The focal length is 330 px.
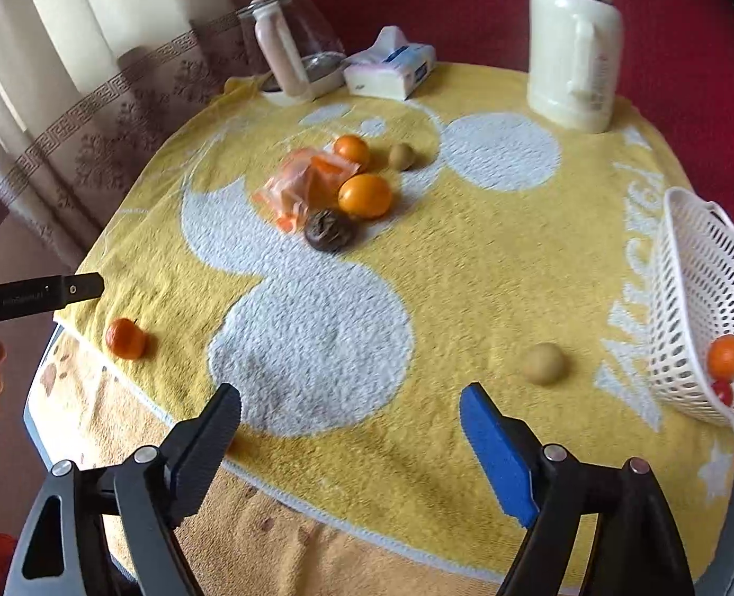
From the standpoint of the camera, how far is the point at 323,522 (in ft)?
0.525

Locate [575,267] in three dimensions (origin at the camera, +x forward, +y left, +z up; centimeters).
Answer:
(21.9, -16.6, 2.5)

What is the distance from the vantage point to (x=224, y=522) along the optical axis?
0.543ft

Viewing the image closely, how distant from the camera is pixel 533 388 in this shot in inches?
7.19

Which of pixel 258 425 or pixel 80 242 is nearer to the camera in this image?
pixel 258 425

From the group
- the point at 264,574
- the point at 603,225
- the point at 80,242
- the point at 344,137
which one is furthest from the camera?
the point at 80,242

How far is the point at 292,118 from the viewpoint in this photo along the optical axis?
40.7 centimetres

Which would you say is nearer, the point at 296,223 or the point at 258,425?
the point at 258,425

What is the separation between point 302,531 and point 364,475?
0.181 feet

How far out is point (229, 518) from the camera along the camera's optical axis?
16.7cm

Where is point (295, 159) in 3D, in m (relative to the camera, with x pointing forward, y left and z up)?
(0.270, 0.063, 0.126)

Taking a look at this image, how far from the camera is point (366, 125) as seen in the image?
0.351m

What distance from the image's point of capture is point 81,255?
0.463 meters

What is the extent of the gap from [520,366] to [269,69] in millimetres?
1086

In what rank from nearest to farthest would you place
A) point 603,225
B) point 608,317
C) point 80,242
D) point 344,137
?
point 608,317 < point 603,225 < point 344,137 < point 80,242

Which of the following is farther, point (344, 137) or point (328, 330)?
point (344, 137)

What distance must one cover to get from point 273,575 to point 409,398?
0.149 m

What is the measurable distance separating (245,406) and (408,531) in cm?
13.4

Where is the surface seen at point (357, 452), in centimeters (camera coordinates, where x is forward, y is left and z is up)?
(17.9, 0.5, -9.2)

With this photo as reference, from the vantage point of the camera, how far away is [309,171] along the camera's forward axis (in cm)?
26.3

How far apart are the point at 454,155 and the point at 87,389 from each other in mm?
454

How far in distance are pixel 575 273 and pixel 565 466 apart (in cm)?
19.8

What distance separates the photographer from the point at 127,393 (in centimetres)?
23.0
